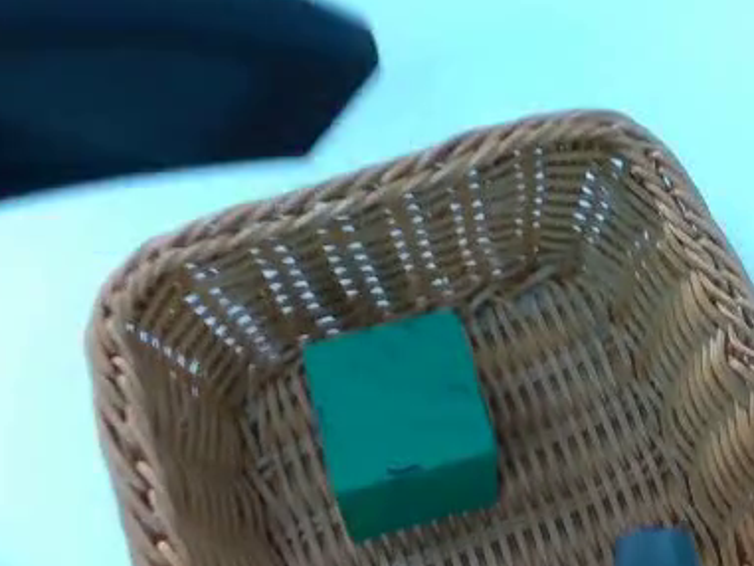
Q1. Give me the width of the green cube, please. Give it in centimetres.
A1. 4.8

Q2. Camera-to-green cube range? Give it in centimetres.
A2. 35.8

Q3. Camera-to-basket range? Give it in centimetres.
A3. 41.3

